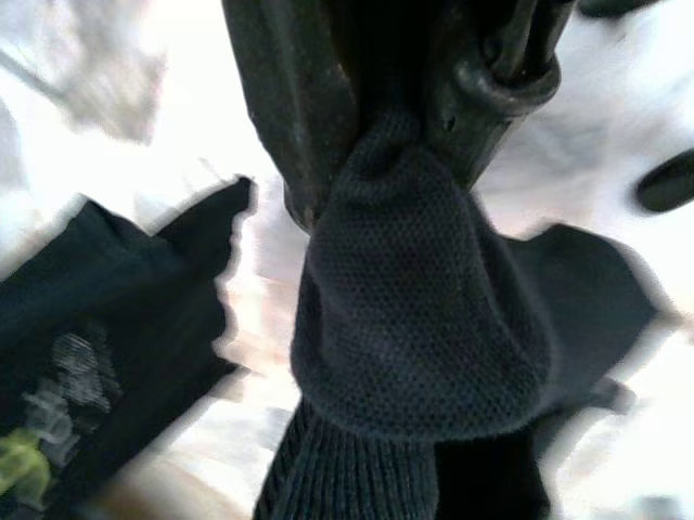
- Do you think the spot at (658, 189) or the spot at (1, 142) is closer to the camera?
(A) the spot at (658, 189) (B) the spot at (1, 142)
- A
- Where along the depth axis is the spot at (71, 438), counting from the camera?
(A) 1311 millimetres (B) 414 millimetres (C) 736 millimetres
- B
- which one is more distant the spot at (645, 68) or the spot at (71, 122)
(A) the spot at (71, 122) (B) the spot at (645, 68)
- A
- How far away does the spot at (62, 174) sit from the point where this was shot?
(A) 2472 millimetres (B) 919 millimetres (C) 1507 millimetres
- B
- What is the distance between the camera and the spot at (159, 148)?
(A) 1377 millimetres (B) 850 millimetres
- B
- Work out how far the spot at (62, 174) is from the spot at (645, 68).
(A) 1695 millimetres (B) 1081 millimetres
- B
